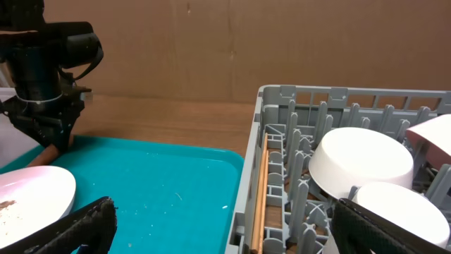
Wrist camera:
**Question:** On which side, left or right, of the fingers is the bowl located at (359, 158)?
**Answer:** right

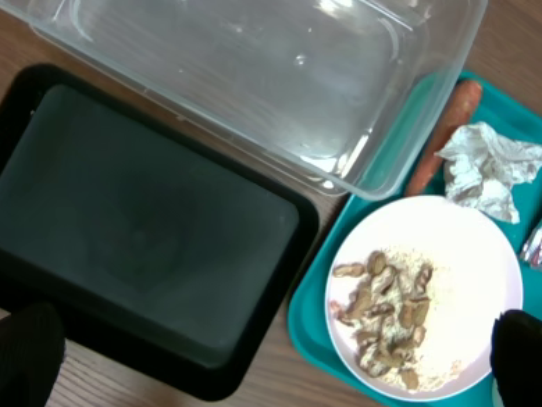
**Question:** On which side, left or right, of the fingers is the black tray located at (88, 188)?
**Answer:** left

